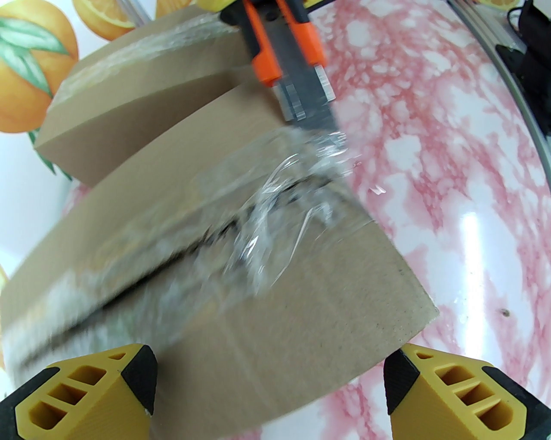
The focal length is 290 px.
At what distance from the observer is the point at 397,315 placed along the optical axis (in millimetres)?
78

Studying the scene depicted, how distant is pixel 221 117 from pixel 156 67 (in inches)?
3.30

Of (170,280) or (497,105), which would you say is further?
(497,105)

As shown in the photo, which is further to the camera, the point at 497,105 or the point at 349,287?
the point at 497,105

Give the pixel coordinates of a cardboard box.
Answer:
[301, 300]

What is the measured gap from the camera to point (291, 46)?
10.4 centimetres

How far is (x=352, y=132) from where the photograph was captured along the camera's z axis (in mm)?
297

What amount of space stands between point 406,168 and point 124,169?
0.826ft

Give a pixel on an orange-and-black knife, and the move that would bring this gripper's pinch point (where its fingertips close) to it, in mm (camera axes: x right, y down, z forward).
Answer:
(293, 64), offset (15, -110, 13)

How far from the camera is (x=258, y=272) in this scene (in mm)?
96

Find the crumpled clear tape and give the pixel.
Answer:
(275, 189)

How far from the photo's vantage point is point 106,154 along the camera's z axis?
21.1cm

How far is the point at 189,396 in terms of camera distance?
0.085m

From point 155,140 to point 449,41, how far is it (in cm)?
46.6

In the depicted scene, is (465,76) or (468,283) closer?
(468,283)

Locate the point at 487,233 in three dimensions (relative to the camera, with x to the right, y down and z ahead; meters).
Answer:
(0.212, 0.012, 0.219)

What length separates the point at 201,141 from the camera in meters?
0.124

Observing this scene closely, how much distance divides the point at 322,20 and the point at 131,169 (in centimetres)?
44.3

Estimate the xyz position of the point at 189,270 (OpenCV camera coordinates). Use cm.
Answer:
(-2.8, 1.7, 10.1)

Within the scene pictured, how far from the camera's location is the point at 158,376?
0.290 ft
